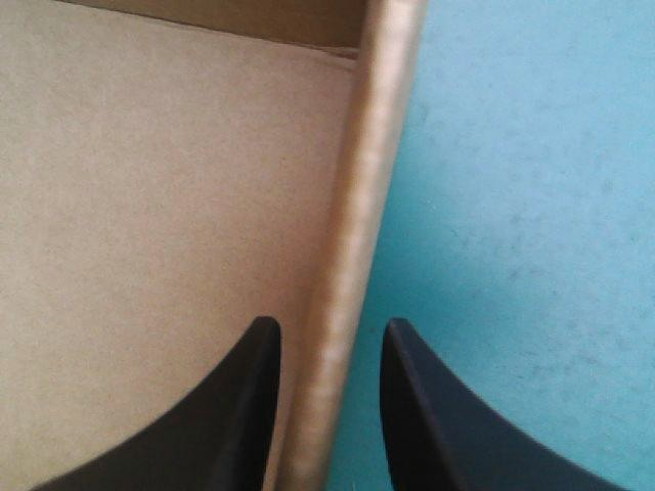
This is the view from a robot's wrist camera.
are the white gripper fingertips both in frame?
Both are in frame, but they're black.
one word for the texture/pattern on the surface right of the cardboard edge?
Mottled
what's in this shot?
A close-up of a gripper's two dark fingertips on either side of a blurry cardboard edge, with tan cardboard on the left and a blue surface on the right.
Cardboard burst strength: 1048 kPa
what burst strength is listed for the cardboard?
1048 kPa
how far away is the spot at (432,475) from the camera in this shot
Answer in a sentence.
The camera sees the spot at (432,475) at a depth of 7.3 centimeters.
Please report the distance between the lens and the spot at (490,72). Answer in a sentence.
In camera coordinates, the spot at (490,72) has a depth of 14.7 centimeters.
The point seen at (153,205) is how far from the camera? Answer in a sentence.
The range from the camera to the point seen at (153,205) is 16.2 centimeters.
